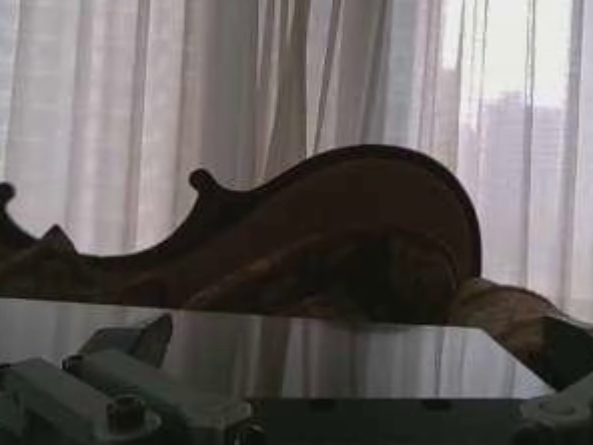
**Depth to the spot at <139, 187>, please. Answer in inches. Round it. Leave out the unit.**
108

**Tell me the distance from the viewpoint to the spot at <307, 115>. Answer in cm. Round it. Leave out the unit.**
275

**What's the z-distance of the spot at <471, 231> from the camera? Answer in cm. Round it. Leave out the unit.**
219

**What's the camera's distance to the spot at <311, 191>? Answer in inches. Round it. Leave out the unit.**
85

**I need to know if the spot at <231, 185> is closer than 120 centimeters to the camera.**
nope

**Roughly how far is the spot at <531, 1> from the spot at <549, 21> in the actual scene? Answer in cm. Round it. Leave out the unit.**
10

